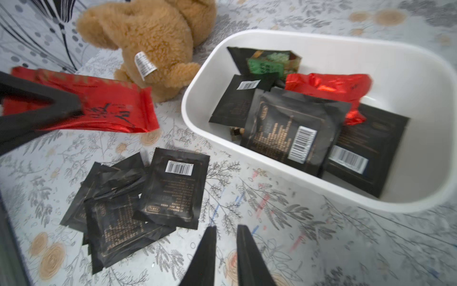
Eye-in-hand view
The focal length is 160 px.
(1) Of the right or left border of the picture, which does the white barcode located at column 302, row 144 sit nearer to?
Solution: right
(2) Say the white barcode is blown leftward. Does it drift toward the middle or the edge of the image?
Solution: the middle
